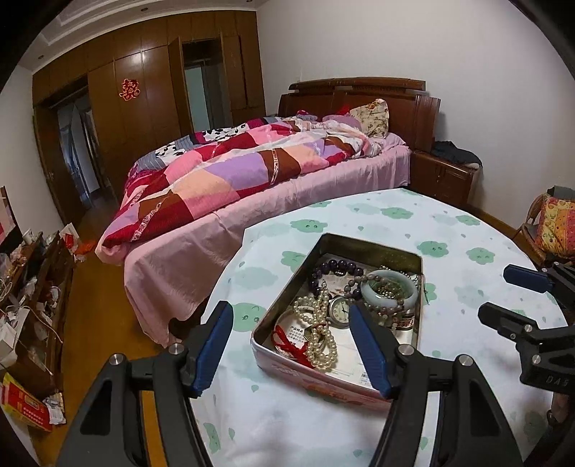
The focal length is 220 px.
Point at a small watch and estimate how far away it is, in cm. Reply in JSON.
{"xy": [338, 313], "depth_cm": 24.1}
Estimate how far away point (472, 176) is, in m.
1.07
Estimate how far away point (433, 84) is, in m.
1.17
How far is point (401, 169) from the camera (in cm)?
140.4
